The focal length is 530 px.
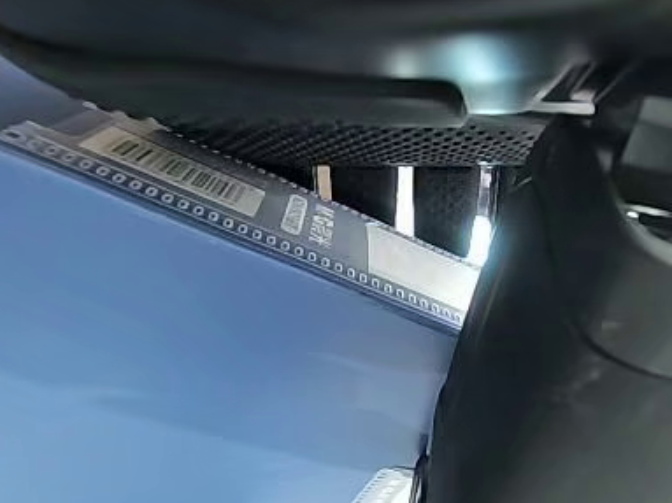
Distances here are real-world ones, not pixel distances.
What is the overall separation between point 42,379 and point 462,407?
0.271 ft

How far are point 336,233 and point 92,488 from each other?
88 millimetres

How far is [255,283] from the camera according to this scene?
92 millimetres

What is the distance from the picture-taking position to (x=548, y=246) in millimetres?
60

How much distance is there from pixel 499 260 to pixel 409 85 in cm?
2.6

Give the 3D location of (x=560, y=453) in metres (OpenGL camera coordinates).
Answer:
(0.030, -0.027, -0.067)

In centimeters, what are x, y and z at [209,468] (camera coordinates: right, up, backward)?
(-2.8, -5.0, -12.7)

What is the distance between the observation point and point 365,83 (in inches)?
2.37

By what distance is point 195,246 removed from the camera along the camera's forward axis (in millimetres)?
90

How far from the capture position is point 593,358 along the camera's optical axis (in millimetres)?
59

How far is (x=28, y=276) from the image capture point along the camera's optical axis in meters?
0.098

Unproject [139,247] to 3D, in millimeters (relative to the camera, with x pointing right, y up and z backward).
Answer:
(-31, 1, -93)

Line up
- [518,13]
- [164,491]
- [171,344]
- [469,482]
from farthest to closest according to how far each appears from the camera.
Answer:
[164,491] → [171,344] → [469,482] → [518,13]

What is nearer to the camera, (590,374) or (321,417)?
(590,374)

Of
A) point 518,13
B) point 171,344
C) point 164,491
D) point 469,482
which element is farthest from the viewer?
point 164,491

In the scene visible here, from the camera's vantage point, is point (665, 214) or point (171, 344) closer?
point (665, 214)

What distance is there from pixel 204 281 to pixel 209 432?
42 mm

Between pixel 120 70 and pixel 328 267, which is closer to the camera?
pixel 120 70

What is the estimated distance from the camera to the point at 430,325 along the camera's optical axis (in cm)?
8.8

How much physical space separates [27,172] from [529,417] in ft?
0.265

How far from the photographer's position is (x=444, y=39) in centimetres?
5.3

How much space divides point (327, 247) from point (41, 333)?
2.17 inches

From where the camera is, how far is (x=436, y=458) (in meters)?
0.089
